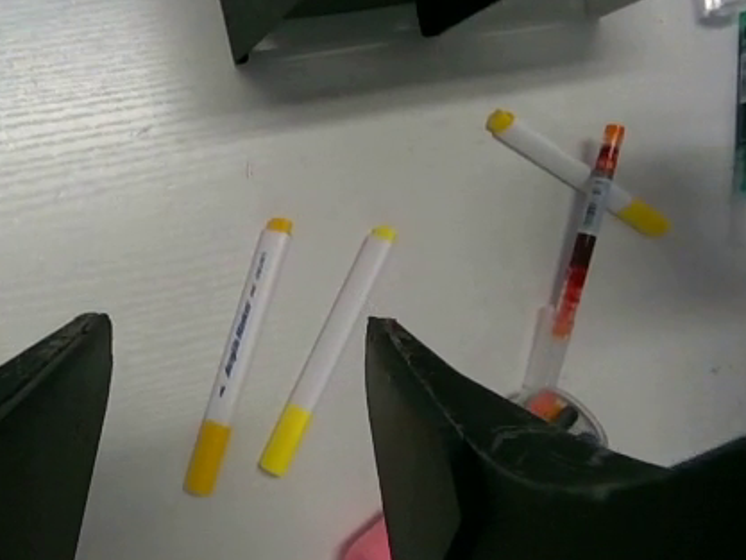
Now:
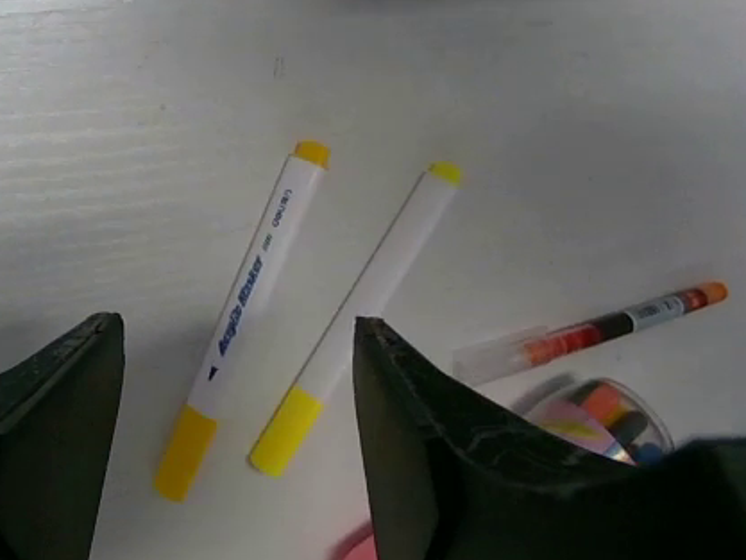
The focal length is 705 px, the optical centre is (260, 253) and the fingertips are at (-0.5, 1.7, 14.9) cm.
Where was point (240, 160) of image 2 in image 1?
[225, 237]
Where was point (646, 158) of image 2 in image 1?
[544, 212]
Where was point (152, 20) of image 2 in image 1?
[158, 147]
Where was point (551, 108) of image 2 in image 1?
[459, 181]
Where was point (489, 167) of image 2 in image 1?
[416, 227]
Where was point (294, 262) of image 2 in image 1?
[274, 304]
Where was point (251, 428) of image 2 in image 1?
[259, 437]
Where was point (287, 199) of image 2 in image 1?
[264, 259]
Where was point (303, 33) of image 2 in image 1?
[263, 146]
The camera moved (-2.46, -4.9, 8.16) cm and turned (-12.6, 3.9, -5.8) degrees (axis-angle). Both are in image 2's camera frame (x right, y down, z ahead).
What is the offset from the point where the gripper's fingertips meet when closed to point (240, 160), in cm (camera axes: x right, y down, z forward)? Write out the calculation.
Match in image 1: (225, 237)
Lens distortion: small
Corrected for the turn = (225, 237) rotated by (12.6, -3.9, 5.8) degrees = (185, 72)
Disparity in y = 72 - 160 = -88 px
Pixels from centre = 72 - 253 = -181 px
Depth = (focal length * move down - pixels from centre * move ahead) / disparity = (705 * (-4.9) - (-181) * 8.16) / (-88) = (-3454.5 - (-1476.96)) / (-88) = -1977.54 / (-88) = 22.5 cm
Right of the camera = (x - centre x) * depth / focal length = (240 - 260) * 22.5 / 705 = -0.6 cm
Down from the camera = (y - centre y) * depth / focal length = (160 - 253) * 22.5 / 705 = -3.0 cm
From the fingertips = (right, down, depth) - fingertips = (-0.6, -3.0, 22.5) - (-0.5, 1.7, 14.9) = (-0.1, -4.7, 7.6) cm
Would closing now pinch that exact spot? no
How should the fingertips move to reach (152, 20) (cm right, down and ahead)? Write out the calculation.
Match in image 1: (158, 147)
Lens distortion: small
Corrected for the turn = (158, 147) rotated by (12.6, -3.9, 5.8) degrees = (121, -35)
Disparity in y = -35 - 20 = -55 px
Pixels from centre = -35 - 253 = -288 px
Depth = (focal length * move down - pixels from centre * move ahead) / disparity = (705 * (-4.9) - (-288) * 8.16) / (-55) = (-3454.5 - (-2350.08)) / (-55) = -1104.42 / (-55) = 20.1 cm
Right of the camera = (x - centre x) * depth / focal length = (152 - 260) * 20.1 / 705 = -3.1 cm
Down from the camera = (y - centre y) * depth / focal length = (20 - 253) * 20.1 / 705 = -6.6 cm
From the fingertips = (right, down, depth) - fingertips = (-3.1, -6.6, 20.1) - (-0.5, 1.7, 14.9) = (-2.6, -8.3, 5.2) cm
Would closing now pinch that exact spot? no
